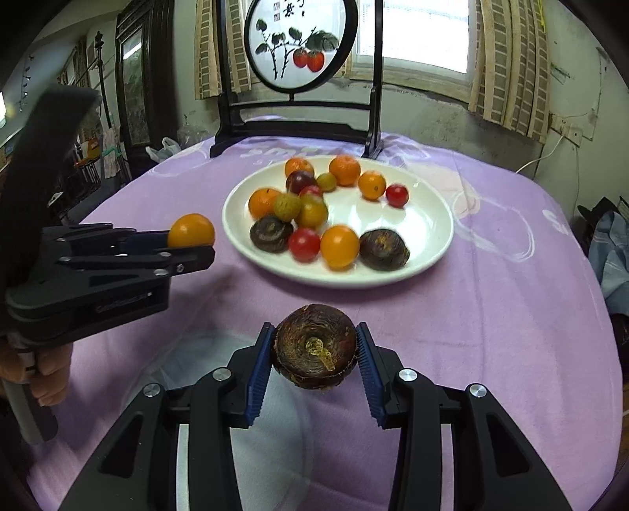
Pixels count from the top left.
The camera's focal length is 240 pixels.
Pushing the white oval plate at x=424, y=224 to the orange fruit at x=193, y=229 moves it, in depth from the camera, closer
To reach the orange fruit at x=193, y=229, the red tomato at x=304, y=243 would have to move horizontally in the image, toward the left.
If the orange fruit at x=193, y=229 were picked up and set down at the white oval plate at x=424, y=224, it would have traveled across the image to the right.
compared to the white oval plate at x=424, y=224, the yellow-green fruit at x=287, y=206 is more to the left in this shot.
